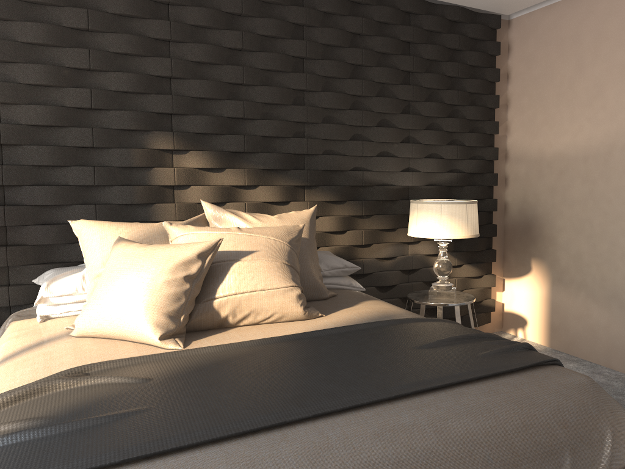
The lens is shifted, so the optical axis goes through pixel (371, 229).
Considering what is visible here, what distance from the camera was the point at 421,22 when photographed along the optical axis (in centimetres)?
376

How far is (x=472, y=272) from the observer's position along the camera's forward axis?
4.13 metres

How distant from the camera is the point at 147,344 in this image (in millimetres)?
1968

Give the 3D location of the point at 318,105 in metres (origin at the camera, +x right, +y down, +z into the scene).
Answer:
(-0.33, -0.79, 3.42)

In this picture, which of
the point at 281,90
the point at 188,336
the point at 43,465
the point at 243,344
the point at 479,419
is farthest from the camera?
the point at 281,90

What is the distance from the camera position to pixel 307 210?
2925 millimetres

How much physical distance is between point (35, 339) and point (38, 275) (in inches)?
29.4

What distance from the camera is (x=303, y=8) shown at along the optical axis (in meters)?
3.30

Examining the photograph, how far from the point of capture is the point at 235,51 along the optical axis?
315 centimetres

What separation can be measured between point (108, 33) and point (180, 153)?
2.31 feet

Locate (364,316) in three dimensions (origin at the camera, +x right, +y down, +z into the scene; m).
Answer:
(-0.03, 0.39, 2.38)

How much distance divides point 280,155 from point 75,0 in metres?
1.31

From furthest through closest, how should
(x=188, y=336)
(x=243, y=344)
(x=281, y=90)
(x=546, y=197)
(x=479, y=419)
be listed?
1. (x=546, y=197)
2. (x=281, y=90)
3. (x=188, y=336)
4. (x=243, y=344)
5. (x=479, y=419)

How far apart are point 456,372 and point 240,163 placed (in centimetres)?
204

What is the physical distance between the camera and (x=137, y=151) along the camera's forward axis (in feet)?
9.49

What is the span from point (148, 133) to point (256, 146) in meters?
0.61

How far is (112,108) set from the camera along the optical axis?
284 cm

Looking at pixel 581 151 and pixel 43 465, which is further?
pixel 581 151

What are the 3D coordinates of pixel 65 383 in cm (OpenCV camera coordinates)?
(-87, 44, 153)

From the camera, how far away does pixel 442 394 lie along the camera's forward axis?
1577 millimetres

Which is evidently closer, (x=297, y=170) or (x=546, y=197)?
(x=297, y=170)

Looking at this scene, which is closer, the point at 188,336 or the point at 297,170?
the point at 188,336

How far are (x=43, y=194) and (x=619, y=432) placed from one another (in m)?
2.75
